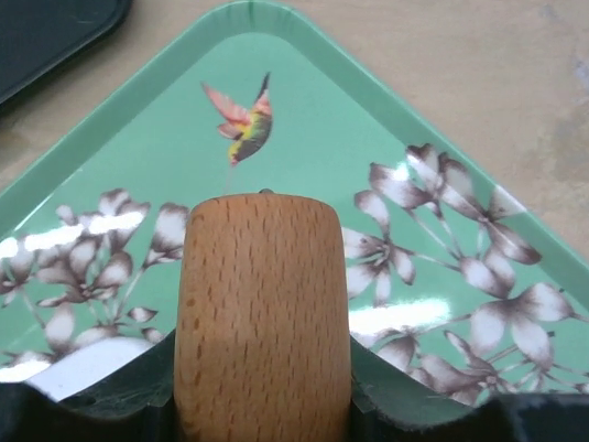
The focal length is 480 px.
The range from the camera to the surface at 208,439 is 7.9 cm.
From the lens, the surface at 213,11 is about 27.5 cm away.
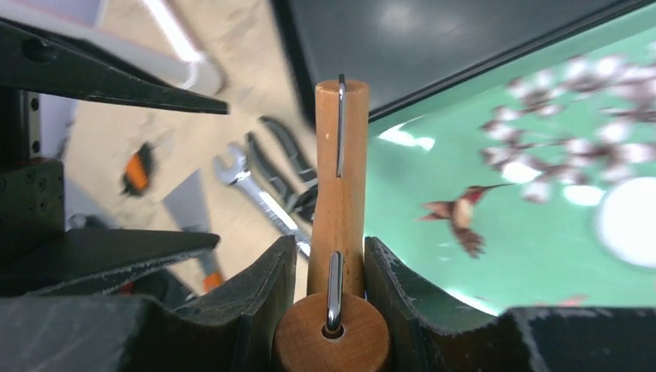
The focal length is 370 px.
The range from the camera to the surface at 422,15 is 32.6 cm.
From the lens, the surface at 88,272 is about 15.7 cm away.
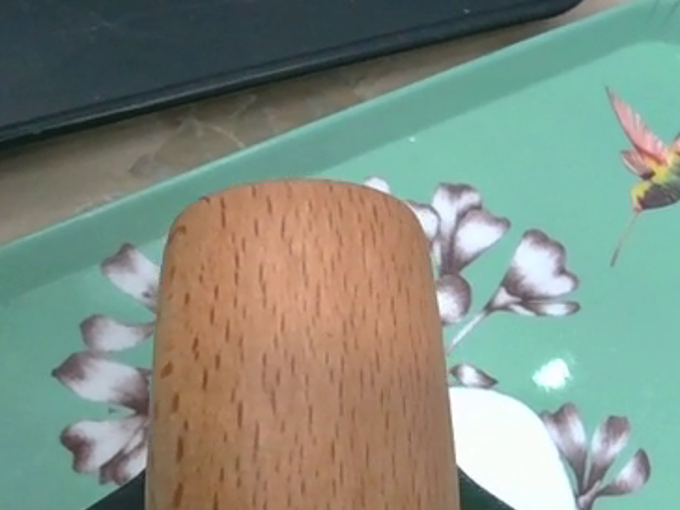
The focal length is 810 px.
The range from the camera to the surface at 187,167 is 28.0 cm.
From the lens, the surface at 255,325 is about 8.5 cm away.
